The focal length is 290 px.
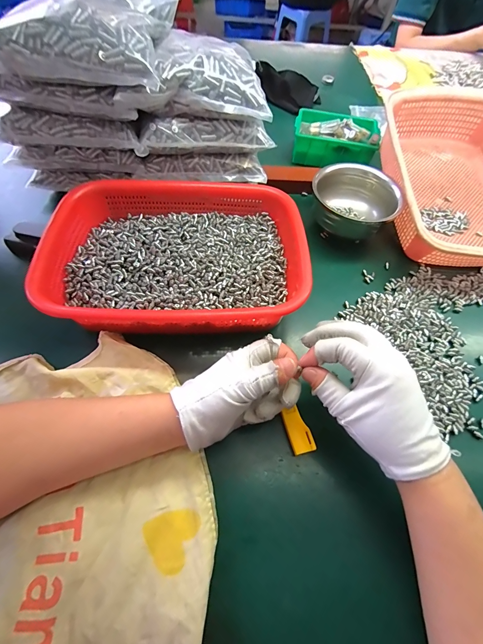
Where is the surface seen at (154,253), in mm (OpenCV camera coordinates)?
(-104, -83, 343)

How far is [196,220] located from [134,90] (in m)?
0.15

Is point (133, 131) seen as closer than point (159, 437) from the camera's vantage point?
No

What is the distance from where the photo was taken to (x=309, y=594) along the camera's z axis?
225 millimetres

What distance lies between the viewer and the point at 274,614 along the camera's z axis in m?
0.22

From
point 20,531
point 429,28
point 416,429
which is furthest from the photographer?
point 429,28

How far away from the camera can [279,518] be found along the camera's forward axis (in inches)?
9.94

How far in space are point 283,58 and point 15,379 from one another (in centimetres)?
102.3

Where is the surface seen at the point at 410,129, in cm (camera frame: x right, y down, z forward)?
(28.7, -32.6, 48.4)

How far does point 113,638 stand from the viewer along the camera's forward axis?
0.20 meters

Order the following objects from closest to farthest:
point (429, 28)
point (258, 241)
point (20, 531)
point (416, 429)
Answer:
point (416, 429) → point (20, 531) → point (258, 241) → point (429, 28)

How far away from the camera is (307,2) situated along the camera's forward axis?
1.91 m

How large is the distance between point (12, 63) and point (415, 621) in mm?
619

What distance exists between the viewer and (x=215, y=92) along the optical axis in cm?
33.7

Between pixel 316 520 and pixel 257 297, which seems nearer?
pixel 316 520

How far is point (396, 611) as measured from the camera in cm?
21.8

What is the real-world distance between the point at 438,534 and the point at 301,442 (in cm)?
11.5

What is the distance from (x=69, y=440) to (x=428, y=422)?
27.4 cm

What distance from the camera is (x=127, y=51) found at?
0.29m

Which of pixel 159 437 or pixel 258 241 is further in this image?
pixel 258 241

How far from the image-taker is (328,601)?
225 mm

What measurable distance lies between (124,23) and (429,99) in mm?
447

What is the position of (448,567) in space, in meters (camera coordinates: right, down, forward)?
(0.140, 0.167, 0.193)
